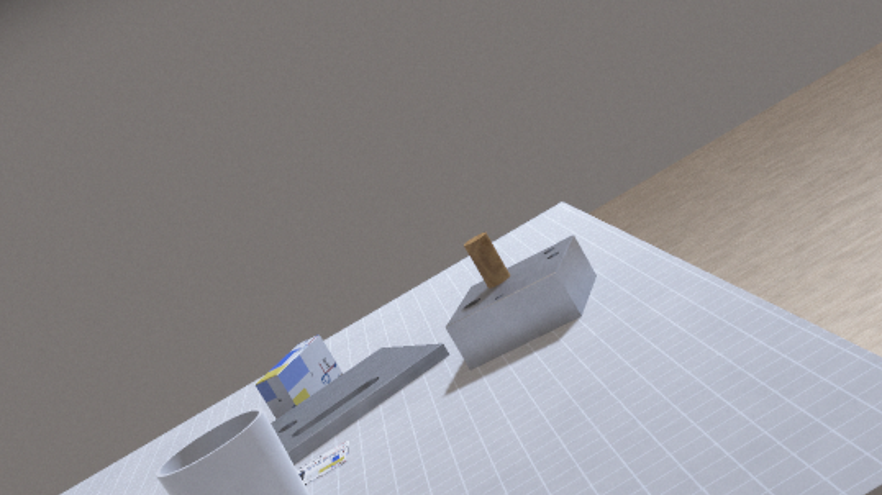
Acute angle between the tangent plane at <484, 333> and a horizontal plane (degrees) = 90
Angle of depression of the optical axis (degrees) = 8
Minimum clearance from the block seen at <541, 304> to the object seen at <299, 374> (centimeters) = 19.4
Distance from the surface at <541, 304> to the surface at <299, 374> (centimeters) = 29.8
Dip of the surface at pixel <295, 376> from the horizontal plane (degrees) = 90
